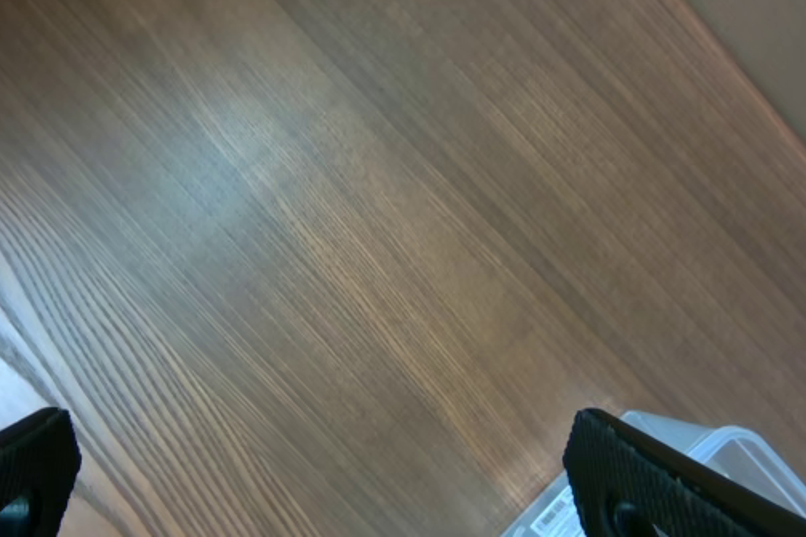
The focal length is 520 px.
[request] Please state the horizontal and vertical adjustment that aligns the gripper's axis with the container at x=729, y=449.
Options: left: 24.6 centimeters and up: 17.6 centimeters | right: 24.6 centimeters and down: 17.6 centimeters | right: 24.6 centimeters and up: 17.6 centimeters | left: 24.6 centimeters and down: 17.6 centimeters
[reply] right: 24.6 centimeters and down: 17.6 centimeters
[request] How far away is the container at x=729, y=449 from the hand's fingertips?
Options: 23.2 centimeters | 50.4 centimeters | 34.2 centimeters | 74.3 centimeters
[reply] 34.2 centimeters
